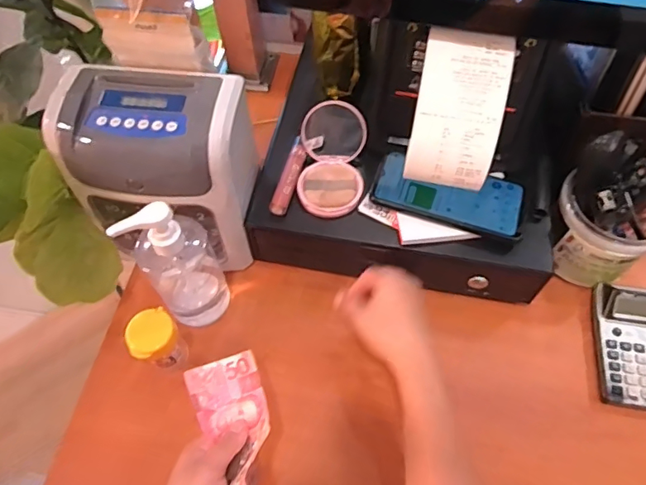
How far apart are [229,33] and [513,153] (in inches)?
16.60

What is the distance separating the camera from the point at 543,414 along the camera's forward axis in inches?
20.35

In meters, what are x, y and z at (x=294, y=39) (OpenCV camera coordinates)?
(-0.045, -0.317, 0.775)

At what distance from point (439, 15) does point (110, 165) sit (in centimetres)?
58.9

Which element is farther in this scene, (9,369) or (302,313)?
(9,369)

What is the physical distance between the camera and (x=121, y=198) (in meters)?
0.520

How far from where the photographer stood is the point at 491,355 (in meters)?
0.549

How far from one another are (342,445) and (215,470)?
6.06 inches

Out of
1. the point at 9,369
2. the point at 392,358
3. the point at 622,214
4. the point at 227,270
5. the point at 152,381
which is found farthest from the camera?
the point at 9,369

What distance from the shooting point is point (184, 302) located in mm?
566

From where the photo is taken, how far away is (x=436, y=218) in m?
0.523

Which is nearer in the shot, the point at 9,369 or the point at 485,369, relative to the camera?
the point at 485,369

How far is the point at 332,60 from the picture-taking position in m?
0.591

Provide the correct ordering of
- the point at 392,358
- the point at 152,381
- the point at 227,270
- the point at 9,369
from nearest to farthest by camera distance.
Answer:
the point at 392,358
the point at 152,381
the point at 227,270
the point at 9,369

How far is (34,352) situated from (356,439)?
4.563 feet

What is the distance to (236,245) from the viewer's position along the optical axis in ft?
1.862

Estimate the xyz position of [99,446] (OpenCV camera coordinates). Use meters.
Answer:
(-0.228, 0.209, 0.508)

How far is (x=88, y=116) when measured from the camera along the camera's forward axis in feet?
1.549

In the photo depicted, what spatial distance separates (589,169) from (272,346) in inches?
14.99

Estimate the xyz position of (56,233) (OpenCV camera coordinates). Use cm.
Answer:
(-27.6, -0.9, 51.5)

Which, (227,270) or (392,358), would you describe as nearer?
(392,358)

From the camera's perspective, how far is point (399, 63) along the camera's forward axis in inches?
19.71

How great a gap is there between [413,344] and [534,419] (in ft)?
0.612
